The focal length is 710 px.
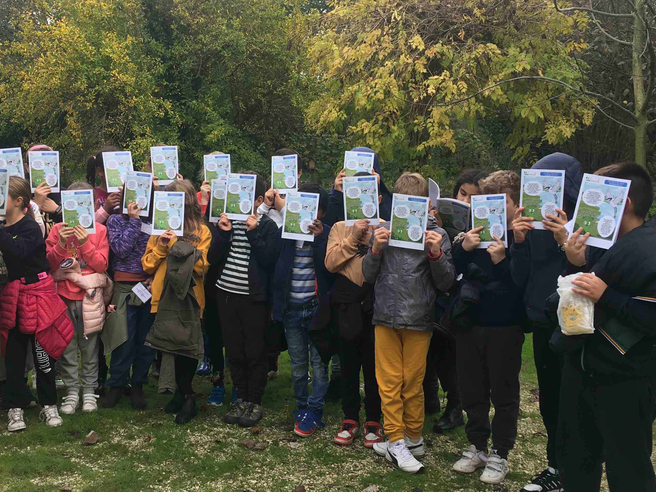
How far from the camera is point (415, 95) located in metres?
10.6

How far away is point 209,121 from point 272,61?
6.21 feet

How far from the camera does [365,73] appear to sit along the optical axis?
10919 millimetres

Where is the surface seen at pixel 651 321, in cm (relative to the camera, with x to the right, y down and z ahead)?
(144, 34, 326)

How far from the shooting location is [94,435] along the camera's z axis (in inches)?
200

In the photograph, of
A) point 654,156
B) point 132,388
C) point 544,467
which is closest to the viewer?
point 544,467

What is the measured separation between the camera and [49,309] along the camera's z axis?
5239mm

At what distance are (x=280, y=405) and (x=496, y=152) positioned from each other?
44.6ft

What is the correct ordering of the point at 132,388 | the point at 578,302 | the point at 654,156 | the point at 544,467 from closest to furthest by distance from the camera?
the point at 578,302, the point at 544,467, the point at 132,388, the point at 654,156

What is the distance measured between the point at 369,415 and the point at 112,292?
7.63 ft

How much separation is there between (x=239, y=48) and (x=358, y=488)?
11.5 metres

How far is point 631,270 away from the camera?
10.9ft

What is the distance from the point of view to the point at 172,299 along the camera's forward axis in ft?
18.2

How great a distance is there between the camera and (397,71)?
1068 cm

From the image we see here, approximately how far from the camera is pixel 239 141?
15.2 meters

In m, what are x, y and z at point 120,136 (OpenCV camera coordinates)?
(-4.27, -2.26, 14.40)

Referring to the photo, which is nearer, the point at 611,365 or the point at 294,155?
the point at 611,365

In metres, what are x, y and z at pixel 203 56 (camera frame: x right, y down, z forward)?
(-2.61, -3.94, 14.70)

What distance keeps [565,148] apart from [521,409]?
1203 centimetres

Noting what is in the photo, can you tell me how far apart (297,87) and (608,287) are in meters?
12.6

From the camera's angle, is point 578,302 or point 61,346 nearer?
point 578,302

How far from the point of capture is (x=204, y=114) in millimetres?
14853
